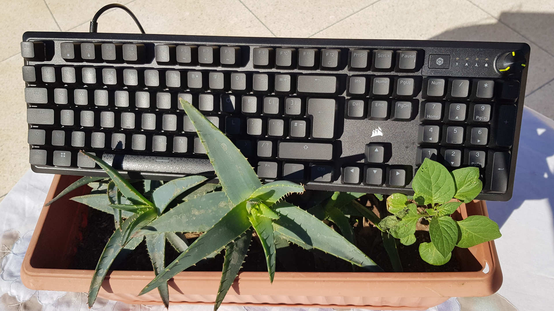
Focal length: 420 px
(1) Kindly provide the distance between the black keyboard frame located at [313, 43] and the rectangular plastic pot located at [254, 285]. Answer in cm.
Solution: 22 cm
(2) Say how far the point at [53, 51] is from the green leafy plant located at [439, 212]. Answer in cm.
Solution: 38 cm
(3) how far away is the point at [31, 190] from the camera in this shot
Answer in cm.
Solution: 49 cm
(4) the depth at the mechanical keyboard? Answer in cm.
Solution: 37 cm
